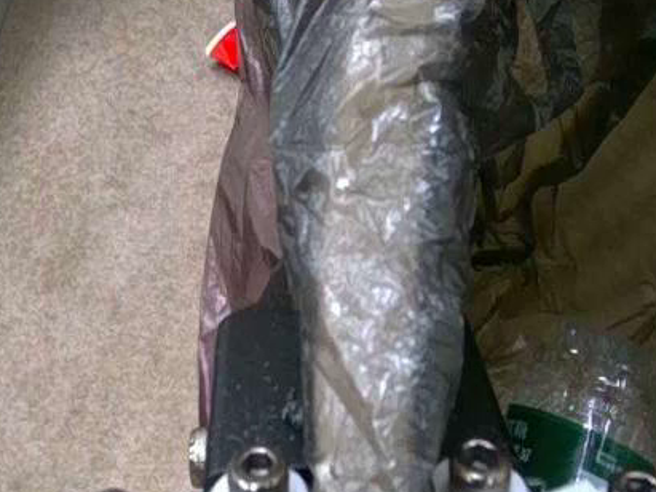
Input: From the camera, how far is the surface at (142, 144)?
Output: Roughly 78.7 centimetres.
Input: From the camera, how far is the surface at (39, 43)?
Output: Roughly 90.0 centimetres.
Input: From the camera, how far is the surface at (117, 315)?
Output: Roughly 65.9 centimetres.
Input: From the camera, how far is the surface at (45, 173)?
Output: Roughly 77.0 centimetres.
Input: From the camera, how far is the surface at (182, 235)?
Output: Roughly 71.0 centimetres.
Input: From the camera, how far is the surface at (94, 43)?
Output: Roughly 89.5 centimetres.
